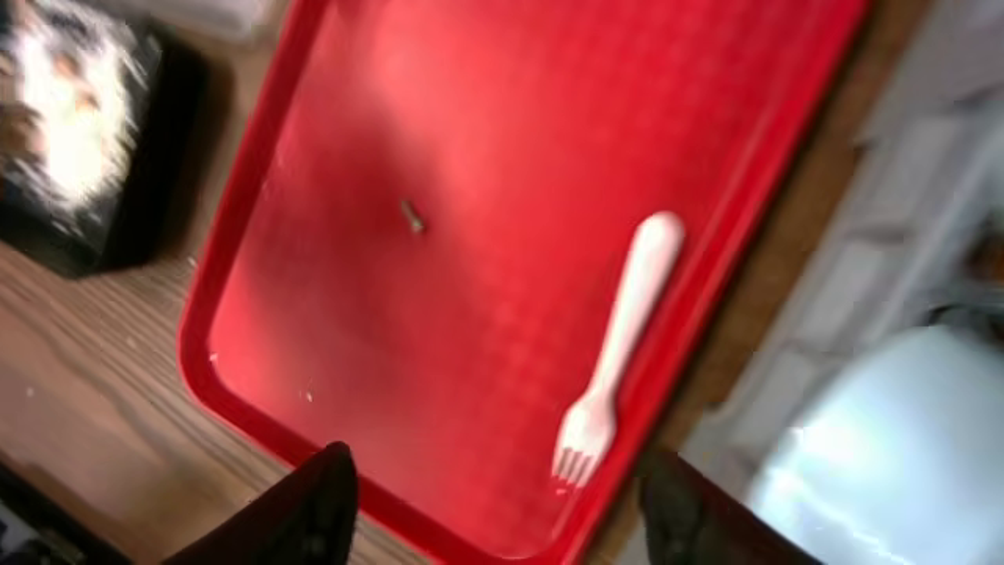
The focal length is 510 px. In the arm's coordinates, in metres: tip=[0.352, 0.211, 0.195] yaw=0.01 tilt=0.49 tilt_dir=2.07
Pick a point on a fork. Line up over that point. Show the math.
Fork: at (620, 353)
Spot straight below the gripper: (582, 343)
Error right in the image ≈ 0.021 m
Error up in the image ≈ -0.004 m
Image right, in the arm's axes = (cos(yaw), sin(yaw)) = (cos(0.01), sin(0.01)) = (1.000, 0.010)
Image up, in the arm's axes = (-sin(yaw), cos(yaw)) = (-0.010, 1.000)
Move = error right * image right + error up * image up = 0.021 * (1.000, 0.010) + (-0.004) * (-0.010, 1.000) = (0.021, -0.004) m
New position = tip + move = (0.352, 0.211) + (0.021, -0.004) = (0.373, 0.207) m
Distance to move = sqrt(0.021^2 + (-0.004)^2) = 0.021 m
Lined up before the move (within 0.02 m)? 0.021 >= 0.02, so no
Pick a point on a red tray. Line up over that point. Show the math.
Red tray: at (394, 377)
Spot straight below the gripper: (582, 343)
Error right in the image ≈ -0.116 m
Error up in the image ≈ -0.026 m
Image right, in the arm's axes = (cos(yaw), sin(yaw)) = (cos(0.01), sin(0.01)) = (1.000, 0.010)
Image up, in the arm's axes = (-sin(yaw), cos(yaw)) = (-0.010, 1.000)
Move = error right * image right + error up * image up = -0.116 * (1.000, 0.010) + (-0.026) * (-0.010, 1.000) = (-0.116, -0.027) m
New position = tip + move = (0.352, 0.211) + (-0.116, -0.027) = (0.236, 0.184) m
Distance to move = sqrt((-0.116)^2 + (-0.027)^2) = 0.119 m
Lined up before the move (within 0.02 m)? 0.119 >= 0.02, so no
